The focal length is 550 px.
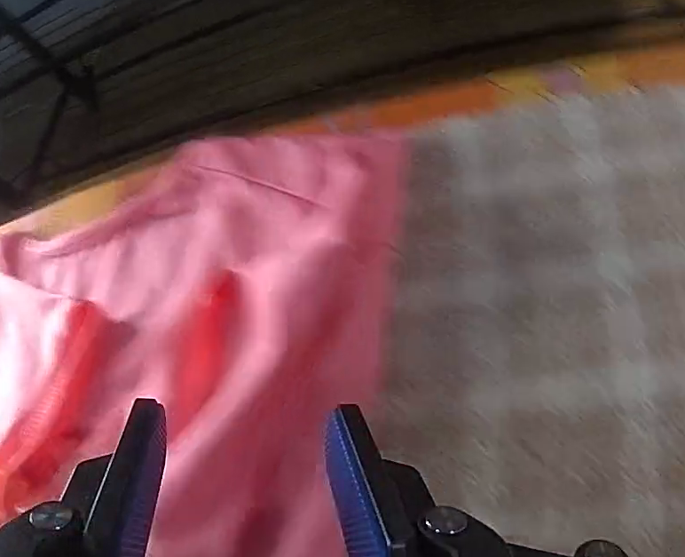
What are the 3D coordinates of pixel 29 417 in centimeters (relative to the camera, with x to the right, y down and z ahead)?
(-13.4, 6.3, 20.4)

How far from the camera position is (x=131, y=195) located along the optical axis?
26.0cm

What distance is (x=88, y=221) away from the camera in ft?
0.868

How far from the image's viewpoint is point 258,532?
0.156 metres

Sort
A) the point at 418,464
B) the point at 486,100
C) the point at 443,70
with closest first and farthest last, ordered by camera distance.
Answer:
the point at 418,464, the point at 486,100, the point at 443,70

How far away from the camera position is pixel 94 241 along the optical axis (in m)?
0.251

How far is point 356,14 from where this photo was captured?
2.567ft

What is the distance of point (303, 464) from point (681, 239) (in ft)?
0.471

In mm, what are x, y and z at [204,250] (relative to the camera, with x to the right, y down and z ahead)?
(-57, -12, 221)

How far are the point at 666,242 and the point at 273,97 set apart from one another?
0.682 m

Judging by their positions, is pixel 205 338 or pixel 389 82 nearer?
pixel 205 338

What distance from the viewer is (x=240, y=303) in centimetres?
19.9

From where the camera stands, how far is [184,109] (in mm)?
822

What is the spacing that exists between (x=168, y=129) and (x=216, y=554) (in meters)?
0.772

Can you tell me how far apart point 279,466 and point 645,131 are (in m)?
0.175

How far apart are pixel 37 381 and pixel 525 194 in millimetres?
222

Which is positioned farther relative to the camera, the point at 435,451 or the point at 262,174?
the point at 262,174

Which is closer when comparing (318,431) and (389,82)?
(318,431)

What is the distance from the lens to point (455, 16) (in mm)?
707

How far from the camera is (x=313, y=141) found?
22.1 centimetres

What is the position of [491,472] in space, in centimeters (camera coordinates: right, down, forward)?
(4.6, 5.7, 15.2)

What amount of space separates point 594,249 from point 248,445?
12.9 cm

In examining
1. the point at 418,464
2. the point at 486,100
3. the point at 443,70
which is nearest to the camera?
the point at 418,464
